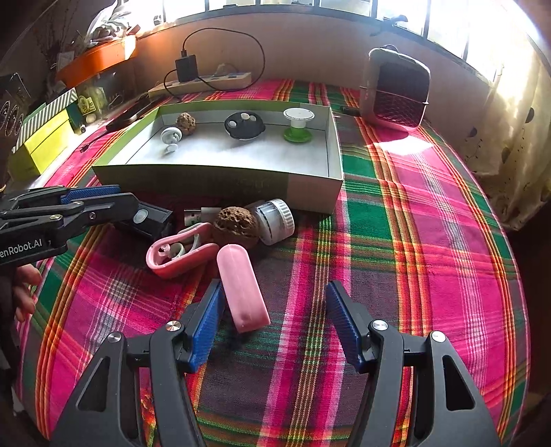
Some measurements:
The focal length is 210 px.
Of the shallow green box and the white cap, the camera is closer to the white cap.
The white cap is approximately two centimetres in width.
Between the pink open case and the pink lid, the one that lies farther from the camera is the pink open case.
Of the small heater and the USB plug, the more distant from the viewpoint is the small heater.
